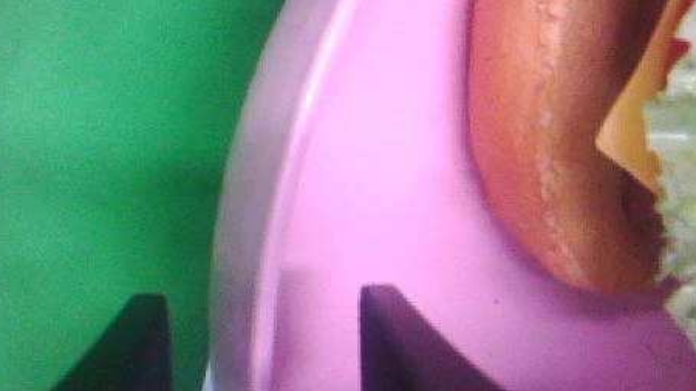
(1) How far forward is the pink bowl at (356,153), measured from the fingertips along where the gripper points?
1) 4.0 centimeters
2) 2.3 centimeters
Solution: 1
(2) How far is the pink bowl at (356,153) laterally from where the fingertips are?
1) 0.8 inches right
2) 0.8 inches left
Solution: 1
